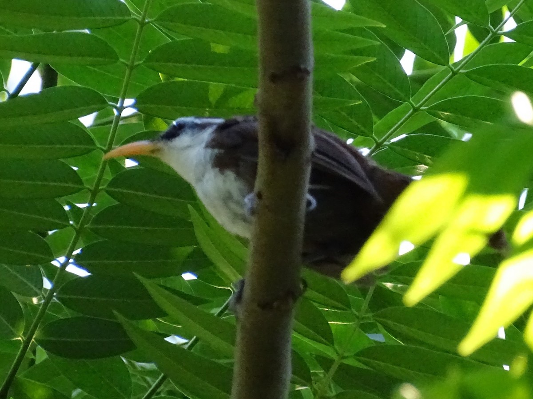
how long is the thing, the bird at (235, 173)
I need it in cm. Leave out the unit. 19
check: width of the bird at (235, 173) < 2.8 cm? no
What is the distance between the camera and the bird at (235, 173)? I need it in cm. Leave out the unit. 50
